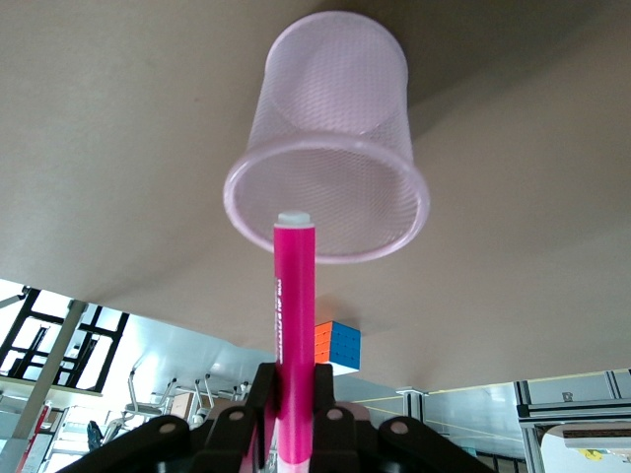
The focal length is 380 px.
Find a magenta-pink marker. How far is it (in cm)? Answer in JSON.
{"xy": [293, 315], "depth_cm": 13.8}
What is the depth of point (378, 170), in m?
0.216
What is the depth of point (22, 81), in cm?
23.1
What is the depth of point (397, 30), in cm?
19.1
